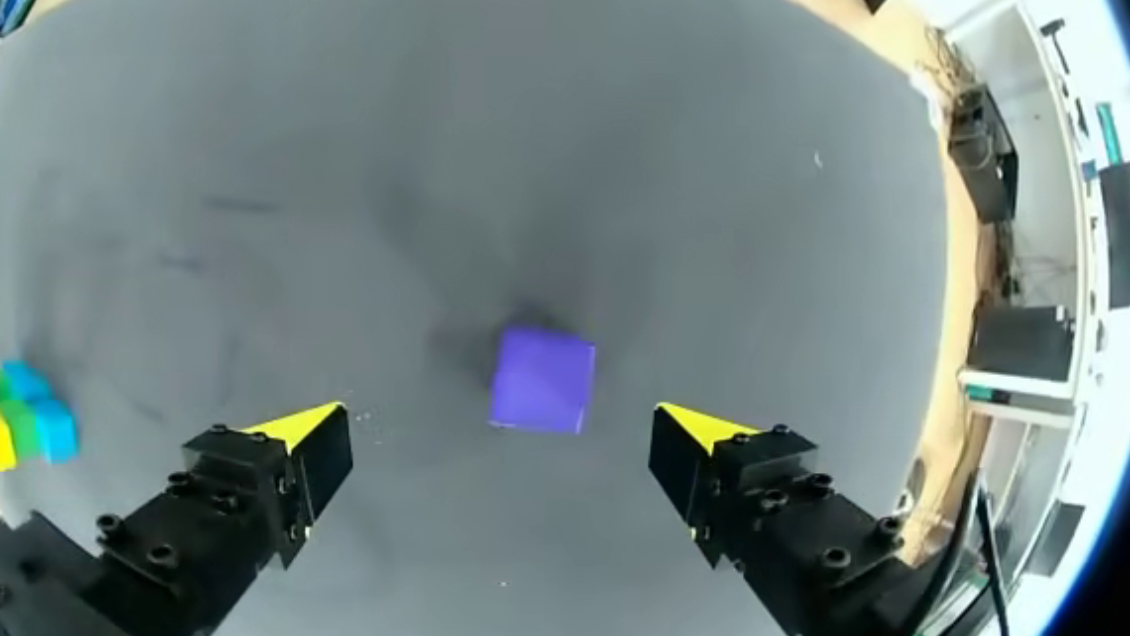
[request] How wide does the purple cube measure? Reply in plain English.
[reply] 1.2 inches or so.
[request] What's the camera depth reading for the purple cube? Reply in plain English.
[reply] That's 5.0 inches.
